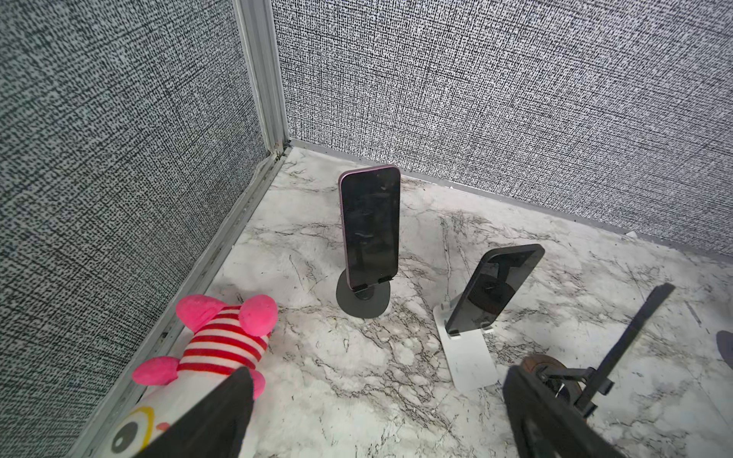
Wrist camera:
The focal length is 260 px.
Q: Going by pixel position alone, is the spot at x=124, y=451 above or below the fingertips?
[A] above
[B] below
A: B
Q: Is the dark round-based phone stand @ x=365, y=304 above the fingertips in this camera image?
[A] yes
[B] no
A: A
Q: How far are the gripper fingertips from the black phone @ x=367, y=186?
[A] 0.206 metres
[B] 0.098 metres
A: A
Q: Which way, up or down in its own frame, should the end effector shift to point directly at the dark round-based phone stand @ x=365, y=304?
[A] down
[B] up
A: A
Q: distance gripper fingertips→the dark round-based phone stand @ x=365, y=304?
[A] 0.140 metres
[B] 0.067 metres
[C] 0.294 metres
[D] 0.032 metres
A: C
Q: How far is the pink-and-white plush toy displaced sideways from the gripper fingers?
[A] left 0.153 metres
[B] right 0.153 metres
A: A
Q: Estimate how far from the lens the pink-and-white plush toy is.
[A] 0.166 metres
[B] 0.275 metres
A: B
